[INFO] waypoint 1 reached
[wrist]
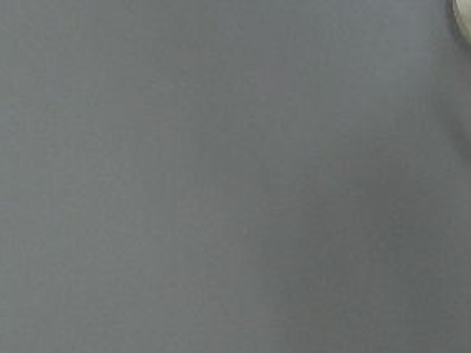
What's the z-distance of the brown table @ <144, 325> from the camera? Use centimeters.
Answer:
46.1 cm
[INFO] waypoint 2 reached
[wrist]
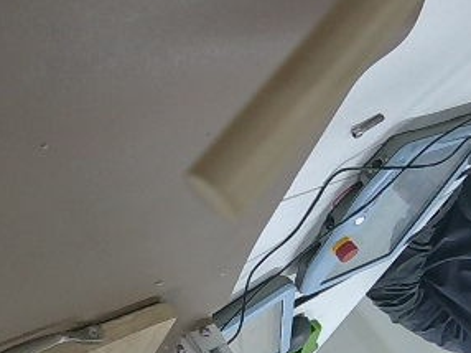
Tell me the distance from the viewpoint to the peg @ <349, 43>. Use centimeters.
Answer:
11.2 cm
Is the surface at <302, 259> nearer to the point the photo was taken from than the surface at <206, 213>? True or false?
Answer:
false
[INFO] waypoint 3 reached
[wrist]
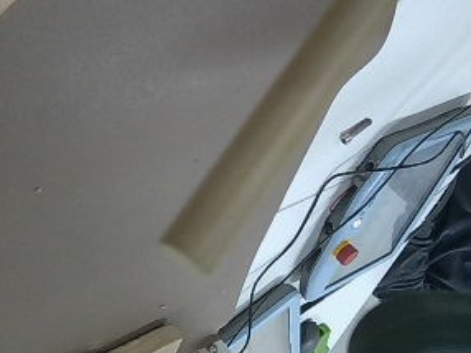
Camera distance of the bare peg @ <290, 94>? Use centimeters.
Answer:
12.4 cm
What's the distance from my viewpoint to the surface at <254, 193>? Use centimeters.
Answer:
11.9 cm
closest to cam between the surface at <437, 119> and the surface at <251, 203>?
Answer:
the surface at <251, 203>
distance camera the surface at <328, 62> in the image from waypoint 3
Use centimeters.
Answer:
12.6 cm
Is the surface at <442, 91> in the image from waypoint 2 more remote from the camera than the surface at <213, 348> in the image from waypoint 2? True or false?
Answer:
true
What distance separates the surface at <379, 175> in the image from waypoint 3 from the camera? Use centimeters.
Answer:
89.3 cm
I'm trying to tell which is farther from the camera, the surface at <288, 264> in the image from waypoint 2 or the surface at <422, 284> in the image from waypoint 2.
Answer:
the surface at <422, 284> in the image from waypoint 2
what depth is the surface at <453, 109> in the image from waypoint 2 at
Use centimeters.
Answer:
94.1 cm
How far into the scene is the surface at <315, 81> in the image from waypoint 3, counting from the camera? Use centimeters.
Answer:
12.5 cm
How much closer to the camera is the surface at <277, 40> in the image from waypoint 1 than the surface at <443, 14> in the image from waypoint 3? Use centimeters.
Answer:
25.3 cm
